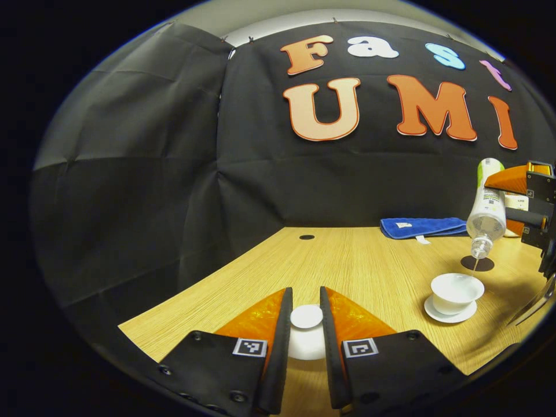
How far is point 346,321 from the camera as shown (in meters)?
0.084

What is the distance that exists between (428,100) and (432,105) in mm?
30

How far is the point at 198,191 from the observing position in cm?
64.0

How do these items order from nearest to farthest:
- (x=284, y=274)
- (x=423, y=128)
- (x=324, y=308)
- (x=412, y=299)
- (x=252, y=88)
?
(x=324, y=308)
(x=412, y=299)
(x=284, y=274)
(x=423, y=128)
(x=252, y=88)

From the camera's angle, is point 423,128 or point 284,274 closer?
point 284,274

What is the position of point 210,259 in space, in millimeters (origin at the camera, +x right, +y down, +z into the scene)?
(-267, 220, 662)

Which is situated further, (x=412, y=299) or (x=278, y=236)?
(x=278, y=236)

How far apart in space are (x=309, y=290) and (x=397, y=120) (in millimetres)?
694

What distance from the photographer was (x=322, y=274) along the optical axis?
0.368m

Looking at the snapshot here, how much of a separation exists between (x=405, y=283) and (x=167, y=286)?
64.6 centimetres

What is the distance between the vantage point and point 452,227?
413mm

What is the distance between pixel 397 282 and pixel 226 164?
741mm

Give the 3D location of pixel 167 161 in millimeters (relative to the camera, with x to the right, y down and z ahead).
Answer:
(-363, -169, 508)

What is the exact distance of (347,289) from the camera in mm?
293

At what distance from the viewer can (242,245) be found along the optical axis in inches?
31.43

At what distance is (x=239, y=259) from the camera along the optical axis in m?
0.476

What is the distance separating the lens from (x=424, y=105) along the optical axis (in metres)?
0.424
